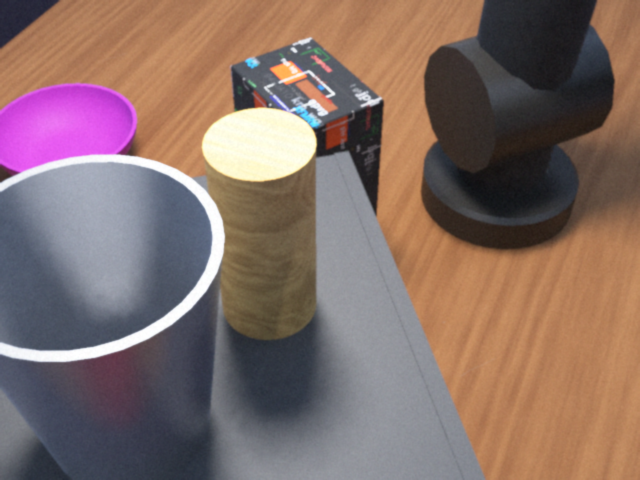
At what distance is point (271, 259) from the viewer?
316mm

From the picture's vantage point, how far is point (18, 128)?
785 mm

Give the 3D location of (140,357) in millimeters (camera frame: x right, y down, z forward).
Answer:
(-49, 32, 237)

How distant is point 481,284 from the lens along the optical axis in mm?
678

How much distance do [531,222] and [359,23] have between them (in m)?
0.362

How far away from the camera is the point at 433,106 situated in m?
0.682

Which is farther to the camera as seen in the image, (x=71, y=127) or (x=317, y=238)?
(x=71, y=127)

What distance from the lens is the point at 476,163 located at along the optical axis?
0.650 meters

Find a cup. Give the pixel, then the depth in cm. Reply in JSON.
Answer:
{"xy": [104, 286], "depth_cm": 31.4}

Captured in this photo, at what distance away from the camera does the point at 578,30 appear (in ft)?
1.931

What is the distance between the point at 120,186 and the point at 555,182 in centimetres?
49.4

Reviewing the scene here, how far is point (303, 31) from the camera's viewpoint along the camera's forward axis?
92.9 centimetres

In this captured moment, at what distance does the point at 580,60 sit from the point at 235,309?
39.4 centimetres

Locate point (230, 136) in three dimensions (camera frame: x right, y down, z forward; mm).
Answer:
(-31, -36, 304)

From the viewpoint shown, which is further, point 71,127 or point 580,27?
point 71,127

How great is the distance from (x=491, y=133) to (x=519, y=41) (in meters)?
0.066

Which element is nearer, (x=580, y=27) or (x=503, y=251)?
(x=580, y=27)

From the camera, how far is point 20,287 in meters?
0.291
